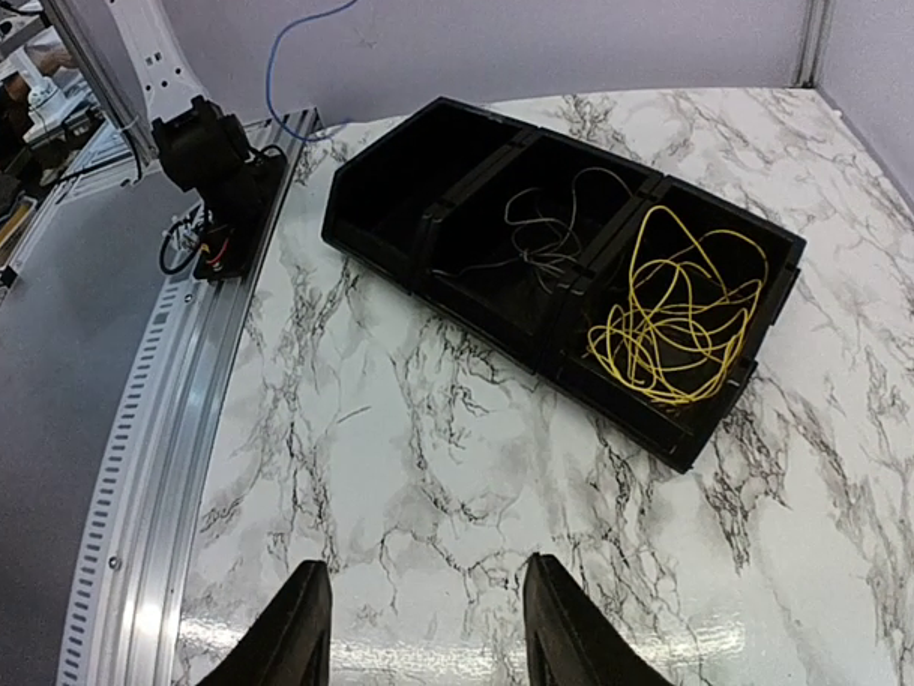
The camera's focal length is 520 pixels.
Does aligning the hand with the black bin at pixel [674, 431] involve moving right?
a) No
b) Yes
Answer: b) Yes
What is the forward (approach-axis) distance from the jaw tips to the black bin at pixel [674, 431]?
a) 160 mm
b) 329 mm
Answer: a) 160 mm
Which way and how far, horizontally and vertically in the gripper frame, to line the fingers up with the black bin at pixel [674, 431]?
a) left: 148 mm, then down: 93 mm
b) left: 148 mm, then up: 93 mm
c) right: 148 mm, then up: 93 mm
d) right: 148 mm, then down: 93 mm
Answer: d) right: 148 mm, then down: 93 mm
